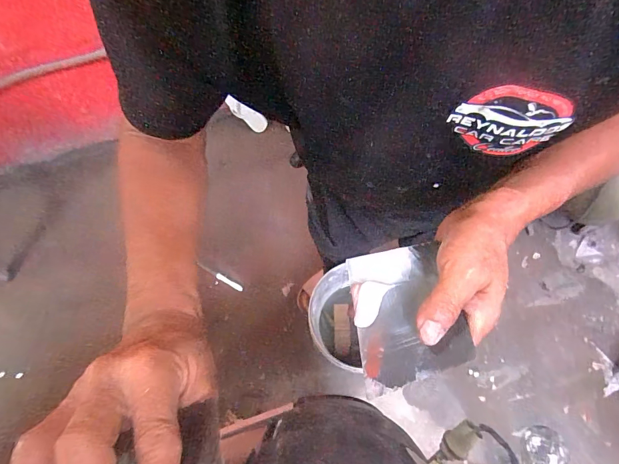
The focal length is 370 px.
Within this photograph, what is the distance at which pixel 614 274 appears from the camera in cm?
126.4

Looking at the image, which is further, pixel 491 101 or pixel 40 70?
pixel 40 70

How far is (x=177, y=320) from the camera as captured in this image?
0.293 m

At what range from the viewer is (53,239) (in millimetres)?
1667

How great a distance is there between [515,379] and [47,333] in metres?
2.004

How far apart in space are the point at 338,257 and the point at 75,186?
138.2 centimetres

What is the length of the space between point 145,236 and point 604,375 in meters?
1.493

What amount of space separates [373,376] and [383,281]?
80 millimetres

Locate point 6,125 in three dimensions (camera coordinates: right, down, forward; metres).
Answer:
(-1.123, -0.396, 1.482)

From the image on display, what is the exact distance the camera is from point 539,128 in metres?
0.256

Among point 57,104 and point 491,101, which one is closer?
point 491,101

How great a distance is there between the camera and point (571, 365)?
46.97 inches

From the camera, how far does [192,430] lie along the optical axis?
0.223 metres

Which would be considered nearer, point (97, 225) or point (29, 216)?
point (29, 216)

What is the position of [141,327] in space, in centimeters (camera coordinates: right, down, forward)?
(-12.0, 6.9, 28.0)

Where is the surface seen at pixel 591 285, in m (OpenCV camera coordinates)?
(1.026, 0.193, 1.283)

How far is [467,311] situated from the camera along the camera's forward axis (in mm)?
271

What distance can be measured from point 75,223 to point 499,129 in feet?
6.322

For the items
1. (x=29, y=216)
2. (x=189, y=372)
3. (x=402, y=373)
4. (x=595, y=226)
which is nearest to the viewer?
(x=189, y=372)

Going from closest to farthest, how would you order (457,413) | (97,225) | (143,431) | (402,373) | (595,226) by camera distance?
1. (143,431)
2. (402,373)
3. (457,413)
4. (595,226)
5. (97,225)

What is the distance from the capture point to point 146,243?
1.090 ft

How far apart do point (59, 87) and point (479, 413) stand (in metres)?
1.824

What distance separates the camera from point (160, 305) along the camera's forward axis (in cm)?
29.6
